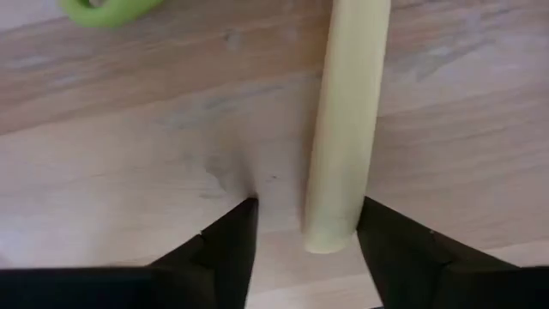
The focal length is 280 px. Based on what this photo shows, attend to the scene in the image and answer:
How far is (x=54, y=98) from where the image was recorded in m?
0.085

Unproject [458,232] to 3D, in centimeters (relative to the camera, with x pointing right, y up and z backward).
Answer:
(7.8, -3.2, -11.9)

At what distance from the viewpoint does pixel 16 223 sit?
107 millimetres

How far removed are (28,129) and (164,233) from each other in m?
0.059

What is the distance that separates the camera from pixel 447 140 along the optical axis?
0.098 metres

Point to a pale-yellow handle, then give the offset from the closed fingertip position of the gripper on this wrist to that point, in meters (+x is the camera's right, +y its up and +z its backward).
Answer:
[344, 129], offset (0.011, 0.028, 0.025)

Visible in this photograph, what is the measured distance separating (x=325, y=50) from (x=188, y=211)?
0.259 ft

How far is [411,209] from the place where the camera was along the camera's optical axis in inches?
4.40

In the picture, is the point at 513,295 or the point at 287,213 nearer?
the point at 513,295

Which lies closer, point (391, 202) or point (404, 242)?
point (404, 242)

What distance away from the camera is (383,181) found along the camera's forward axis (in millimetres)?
107

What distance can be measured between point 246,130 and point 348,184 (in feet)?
0.126

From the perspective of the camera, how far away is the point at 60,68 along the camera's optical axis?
0.081m

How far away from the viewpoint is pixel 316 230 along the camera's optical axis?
0.096m

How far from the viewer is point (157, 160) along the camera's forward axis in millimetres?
99

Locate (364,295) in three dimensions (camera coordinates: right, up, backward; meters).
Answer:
(0.046, -0.072, -0.144)

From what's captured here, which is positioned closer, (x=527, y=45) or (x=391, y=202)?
(x=527, y=45)
